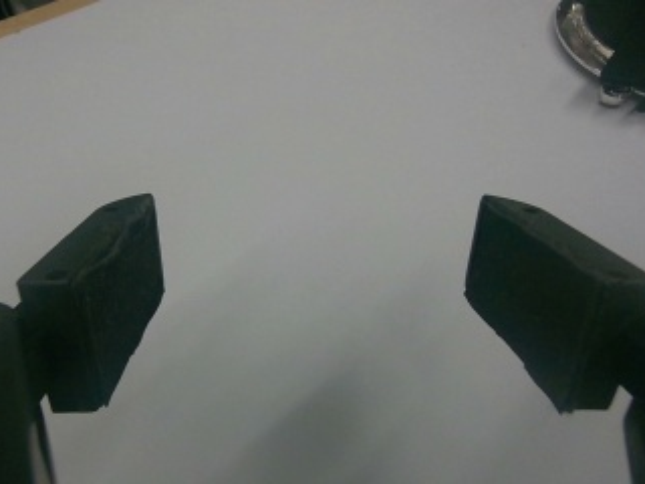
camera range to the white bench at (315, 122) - 9 in
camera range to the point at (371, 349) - 5 in
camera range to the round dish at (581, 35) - 10 in
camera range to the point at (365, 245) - 7 in
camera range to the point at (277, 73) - 10 in
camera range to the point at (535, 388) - 5 in
